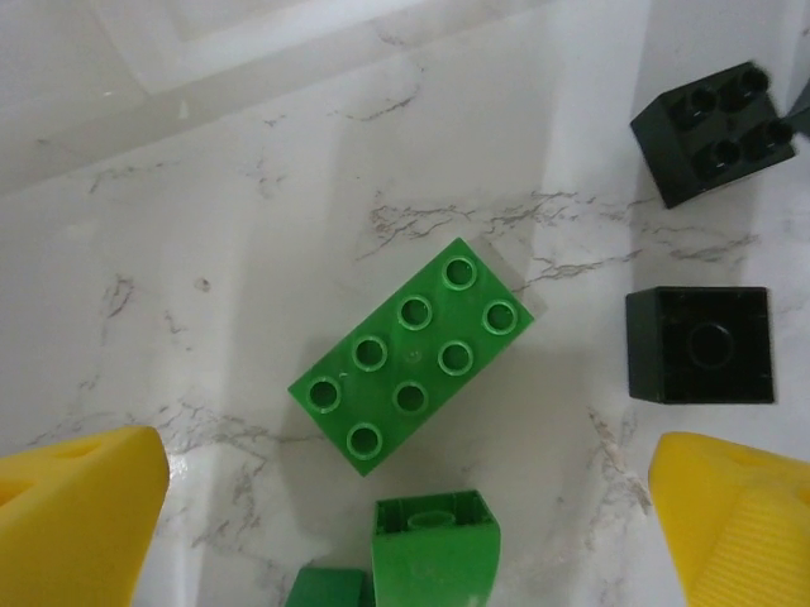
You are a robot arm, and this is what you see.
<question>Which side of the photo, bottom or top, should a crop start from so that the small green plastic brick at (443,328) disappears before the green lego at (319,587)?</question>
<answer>top</answer>
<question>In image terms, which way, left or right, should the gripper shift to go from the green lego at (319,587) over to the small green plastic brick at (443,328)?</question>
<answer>right</answer>
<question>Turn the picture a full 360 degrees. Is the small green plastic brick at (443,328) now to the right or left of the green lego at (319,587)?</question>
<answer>right</answer>
